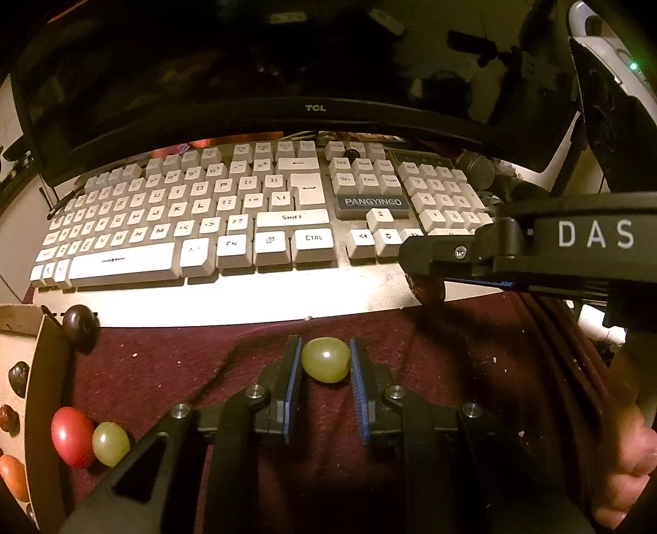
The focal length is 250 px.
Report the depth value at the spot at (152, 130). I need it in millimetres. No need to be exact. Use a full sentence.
The depth of the spot at (152, 130) is 168 millimetres.
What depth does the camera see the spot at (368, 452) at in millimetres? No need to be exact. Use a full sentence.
The camera sees the spot at (368, 452) at a depth of 95 millimetres.
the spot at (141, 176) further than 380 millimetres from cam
No
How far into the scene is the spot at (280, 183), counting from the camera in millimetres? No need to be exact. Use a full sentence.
Seen from the camera, the spot at (280, 183) lies at a depth of 168 millimetres.
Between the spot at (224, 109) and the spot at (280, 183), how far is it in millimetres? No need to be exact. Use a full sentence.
The segment joining the spot at (280, 183) and the spot at (224, 109) has a length of 101 millimetres.
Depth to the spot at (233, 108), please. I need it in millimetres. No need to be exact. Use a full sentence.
The distance between the lens and the spot at (233, 108) is 177 millimetres.
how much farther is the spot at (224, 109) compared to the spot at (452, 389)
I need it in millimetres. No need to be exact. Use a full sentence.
The distance from the camera to the spot at (224, 109) exceeds that to the spot at (452, 389) by 61 millimetres.
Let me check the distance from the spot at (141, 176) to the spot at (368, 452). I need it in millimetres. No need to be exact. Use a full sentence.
The direct distance between the spot at (141, 176) and the spot at (368, 452) works out to 266 millimetres.
